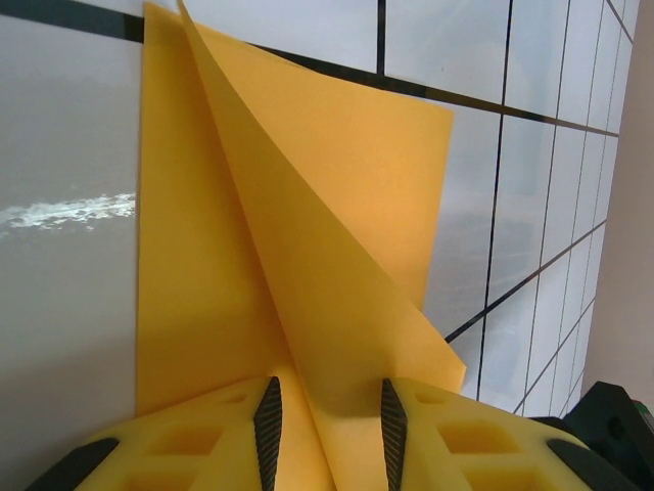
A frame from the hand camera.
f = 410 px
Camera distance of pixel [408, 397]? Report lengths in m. It's roughly 0.078 metres from the lens.
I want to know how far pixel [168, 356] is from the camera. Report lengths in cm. Maybe 7.8 centimetres.
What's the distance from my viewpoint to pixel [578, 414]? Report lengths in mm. It's about 143 millimetres away.
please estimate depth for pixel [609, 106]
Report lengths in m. It's about 0.397 metres away.
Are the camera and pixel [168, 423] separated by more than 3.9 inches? No.
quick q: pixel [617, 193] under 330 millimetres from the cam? No.
